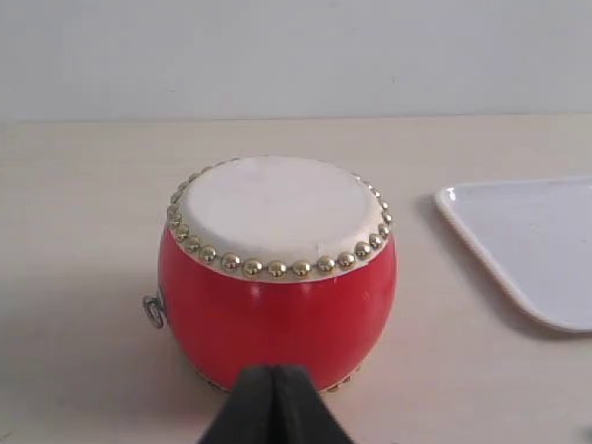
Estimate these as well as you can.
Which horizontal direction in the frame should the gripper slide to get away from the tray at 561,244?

Left

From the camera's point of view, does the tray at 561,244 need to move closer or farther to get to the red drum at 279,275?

Closer

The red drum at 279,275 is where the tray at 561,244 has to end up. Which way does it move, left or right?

Left

